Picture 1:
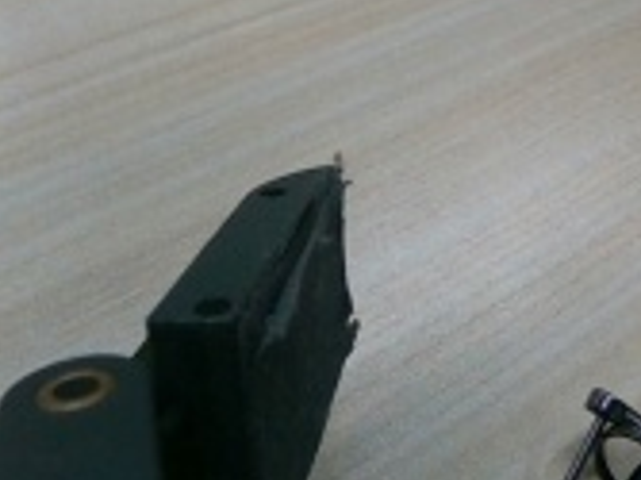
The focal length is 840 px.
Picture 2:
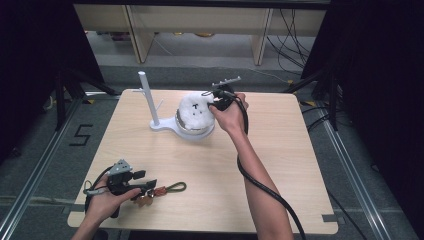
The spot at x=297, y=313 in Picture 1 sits 8.2 cm from the camera.
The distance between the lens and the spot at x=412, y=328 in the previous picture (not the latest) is 13.2 cm.
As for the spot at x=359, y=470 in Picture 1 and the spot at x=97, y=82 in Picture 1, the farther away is the spot at x=97, y=82 in Picture 1.
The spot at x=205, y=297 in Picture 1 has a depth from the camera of 7.4 cm.
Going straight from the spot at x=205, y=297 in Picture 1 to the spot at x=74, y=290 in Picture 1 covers 6.6 cm.
